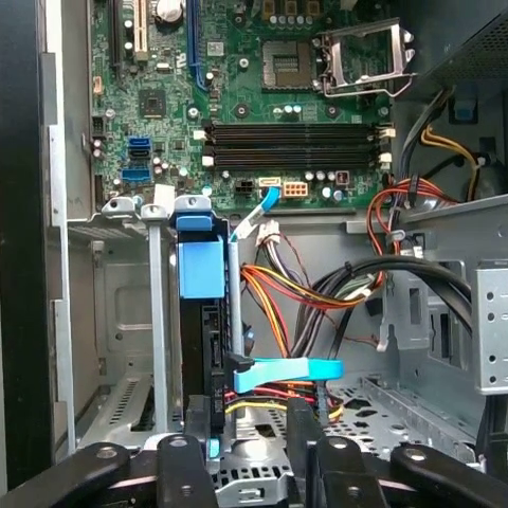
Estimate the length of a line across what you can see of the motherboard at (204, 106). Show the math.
True size ≈ 24.7 cm
Edge pixels: (92, 106), (389, 106)
Size in the image = 389 - 92 = 297 px
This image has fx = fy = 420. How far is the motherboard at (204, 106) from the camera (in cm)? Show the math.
Depth = focal length × true size / size in the image = 420 × 24.7 / 297 = 34.9 cm
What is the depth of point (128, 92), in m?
0.338
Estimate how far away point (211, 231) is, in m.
0.203
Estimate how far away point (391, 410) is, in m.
0.295
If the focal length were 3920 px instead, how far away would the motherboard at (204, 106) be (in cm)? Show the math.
Depth = focal length × true size / size in the image = 3920 × 24.7 / 297 = 326.0 cm
